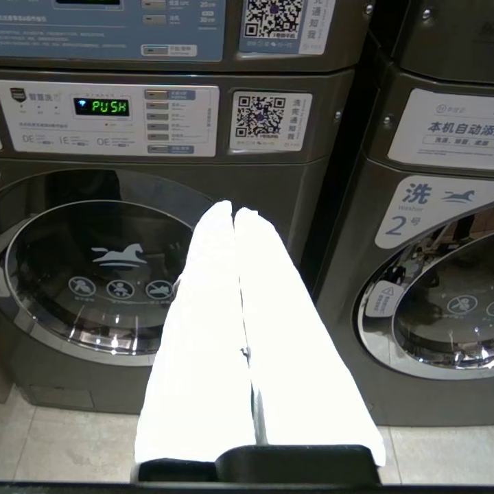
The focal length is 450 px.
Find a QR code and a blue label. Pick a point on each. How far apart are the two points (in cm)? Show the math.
QR code: pixel (269, 26), depth ~ 50.3 cm
Blue label: pixel (95, 29), depth ~ 50.1 cm
Offset in the image plane ~ 19.3 cm
Depth offset = 50.3 - 50.1 = 0.2 cm
Total distance = sqrt(offset in the image plane**2 + depth offset**2) = sqrt(19.3**2 + 0.2**2) = 19.3 cm
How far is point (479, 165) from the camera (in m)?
0.614
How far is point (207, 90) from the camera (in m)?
0.554
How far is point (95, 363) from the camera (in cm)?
105.5
